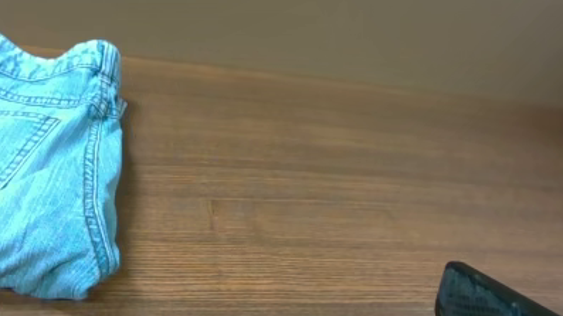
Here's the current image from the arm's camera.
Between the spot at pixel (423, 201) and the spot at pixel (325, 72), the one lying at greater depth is the spot at pixel (325, 72).
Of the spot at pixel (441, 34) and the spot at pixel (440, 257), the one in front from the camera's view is the spot at pixel (440, 257).
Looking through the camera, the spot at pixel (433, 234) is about 43.0 cm away.
